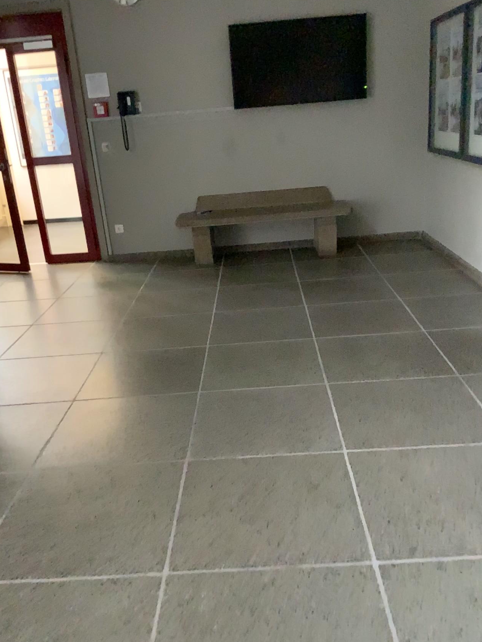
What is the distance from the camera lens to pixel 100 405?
3.21 m

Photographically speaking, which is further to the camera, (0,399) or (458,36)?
(458,36)

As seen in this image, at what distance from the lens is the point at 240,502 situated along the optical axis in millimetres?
2321

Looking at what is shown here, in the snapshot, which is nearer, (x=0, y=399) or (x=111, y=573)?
(x=111, y=573)

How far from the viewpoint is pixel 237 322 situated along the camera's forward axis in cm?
430

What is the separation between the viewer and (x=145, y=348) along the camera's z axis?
3.96 m

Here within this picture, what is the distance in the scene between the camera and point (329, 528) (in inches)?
84.1

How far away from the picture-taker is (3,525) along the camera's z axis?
2289 mm

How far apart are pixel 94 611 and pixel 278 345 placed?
2226mm

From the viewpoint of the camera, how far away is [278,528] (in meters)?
2.16

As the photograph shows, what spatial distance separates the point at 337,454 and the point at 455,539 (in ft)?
2.18

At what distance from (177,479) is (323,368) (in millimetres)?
1260

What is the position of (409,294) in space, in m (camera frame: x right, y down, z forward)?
(1.27, -0.20, 4.59)

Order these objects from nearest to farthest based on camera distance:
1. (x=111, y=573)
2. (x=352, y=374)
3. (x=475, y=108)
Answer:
1. (x=111, y=573)
2. (x=352, y=374)
3. (x=475, y=108)

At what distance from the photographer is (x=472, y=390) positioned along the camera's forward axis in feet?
9.95

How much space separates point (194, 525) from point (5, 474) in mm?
968

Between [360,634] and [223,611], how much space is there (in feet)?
1.33

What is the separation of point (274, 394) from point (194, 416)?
455 mm

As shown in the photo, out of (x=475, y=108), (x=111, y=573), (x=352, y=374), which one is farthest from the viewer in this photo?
(x=475, y=108)

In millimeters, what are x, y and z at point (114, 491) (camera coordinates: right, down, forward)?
(-512, 691, 2453)

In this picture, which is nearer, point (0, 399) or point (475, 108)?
point (0, 399)

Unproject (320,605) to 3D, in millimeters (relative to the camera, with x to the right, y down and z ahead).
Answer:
(238, 851, 1803)

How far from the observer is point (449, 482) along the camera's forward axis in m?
2.33
